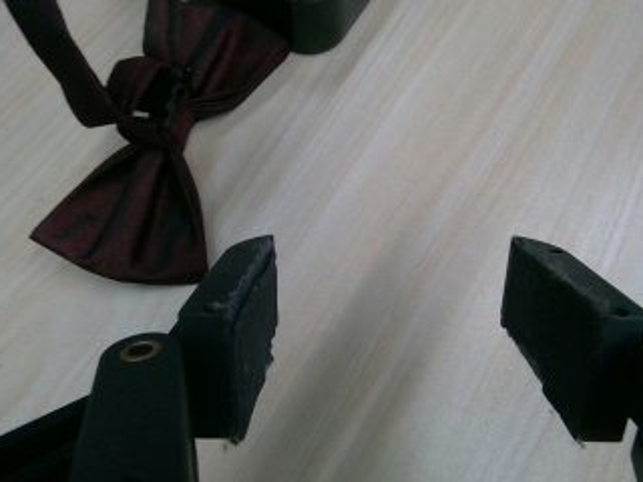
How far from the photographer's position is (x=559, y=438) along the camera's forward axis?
14.7cm

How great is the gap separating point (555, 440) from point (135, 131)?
18.0 cm

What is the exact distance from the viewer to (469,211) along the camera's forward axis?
17.1cm

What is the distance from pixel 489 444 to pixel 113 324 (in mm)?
141

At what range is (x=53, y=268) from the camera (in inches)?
6.73

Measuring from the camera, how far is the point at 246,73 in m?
0.185

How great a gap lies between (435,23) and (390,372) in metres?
0.156

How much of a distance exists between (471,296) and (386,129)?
0.077 m

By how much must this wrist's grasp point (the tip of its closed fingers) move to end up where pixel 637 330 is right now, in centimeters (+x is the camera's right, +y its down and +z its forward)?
(3.2, 0.7, -4.8)

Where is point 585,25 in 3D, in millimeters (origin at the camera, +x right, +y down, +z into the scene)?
(124, -101, 194)

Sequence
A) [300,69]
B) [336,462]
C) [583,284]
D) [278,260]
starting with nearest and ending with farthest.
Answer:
[583,284] → [336,462] → [278,260] → [300,69]

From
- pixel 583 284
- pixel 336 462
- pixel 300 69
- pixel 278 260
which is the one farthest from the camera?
pixel 300 69

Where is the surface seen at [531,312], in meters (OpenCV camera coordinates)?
(0.043, 0.015, 0.087)

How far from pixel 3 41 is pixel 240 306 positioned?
0.665 ft

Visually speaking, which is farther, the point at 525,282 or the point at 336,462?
the point at 336,462

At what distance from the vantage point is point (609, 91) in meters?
0.184

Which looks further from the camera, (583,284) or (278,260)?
(278,260)

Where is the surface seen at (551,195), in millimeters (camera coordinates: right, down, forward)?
(94, -19, 172)

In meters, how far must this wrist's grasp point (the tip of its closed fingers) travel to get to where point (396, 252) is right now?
0.056

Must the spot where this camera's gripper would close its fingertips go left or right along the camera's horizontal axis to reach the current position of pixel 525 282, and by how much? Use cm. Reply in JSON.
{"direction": "right", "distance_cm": 2.5}

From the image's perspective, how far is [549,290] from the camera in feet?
0.264

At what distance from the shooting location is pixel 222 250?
0.170 metres

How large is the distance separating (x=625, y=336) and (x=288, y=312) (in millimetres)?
115

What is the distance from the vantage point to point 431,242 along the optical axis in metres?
0.168

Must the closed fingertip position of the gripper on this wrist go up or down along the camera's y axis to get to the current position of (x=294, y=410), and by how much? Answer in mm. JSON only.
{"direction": "down", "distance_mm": 52}

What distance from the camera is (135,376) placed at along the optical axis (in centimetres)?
6.2
